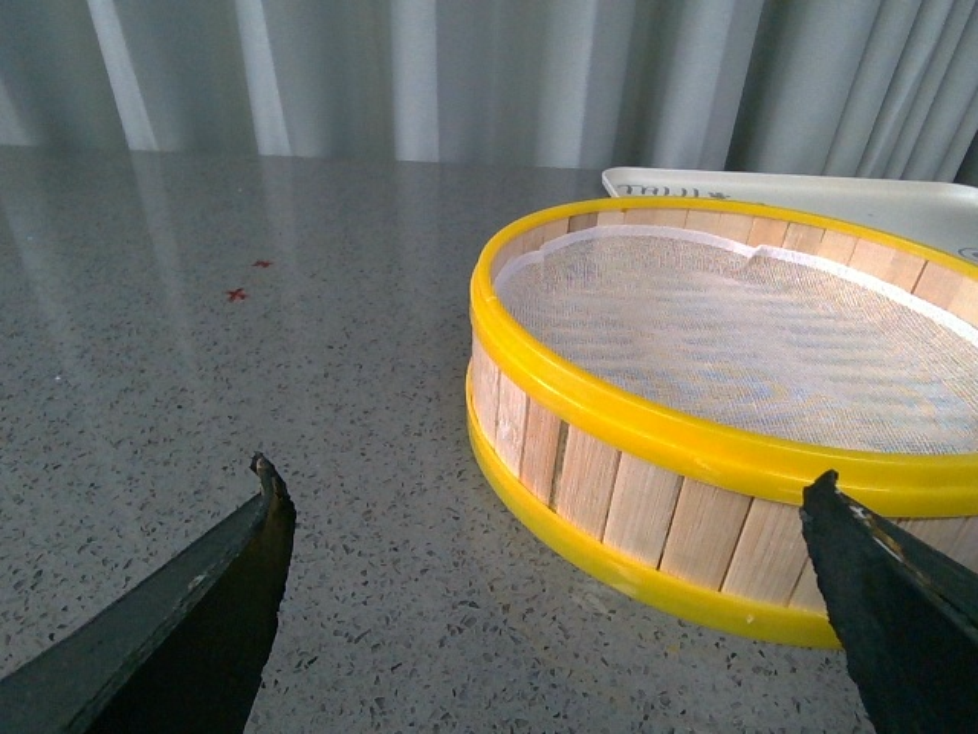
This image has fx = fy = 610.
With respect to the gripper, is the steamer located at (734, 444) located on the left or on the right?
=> The answer is right.
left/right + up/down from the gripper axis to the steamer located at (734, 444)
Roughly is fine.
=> The gripper should go 5 cm right and 2 cm down.
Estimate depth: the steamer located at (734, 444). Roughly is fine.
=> 15 cm.
